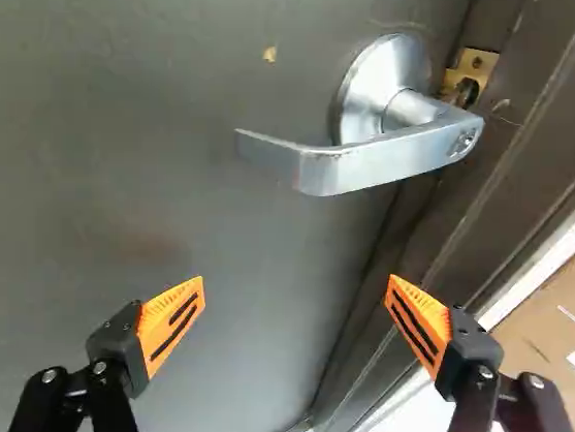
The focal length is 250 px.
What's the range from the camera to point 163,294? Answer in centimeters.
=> Approximately 14.8 centimeters.
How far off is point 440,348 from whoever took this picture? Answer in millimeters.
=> It's about 116 millimeters away.
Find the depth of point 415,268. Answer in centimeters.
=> 26.8 centimeters, roughly.
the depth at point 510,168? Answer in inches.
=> Roughly 6.9 inches from the viewpoint.
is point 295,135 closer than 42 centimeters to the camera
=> Yep.
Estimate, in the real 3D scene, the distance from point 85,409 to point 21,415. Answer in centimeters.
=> It comes to 2.4 centimeters.
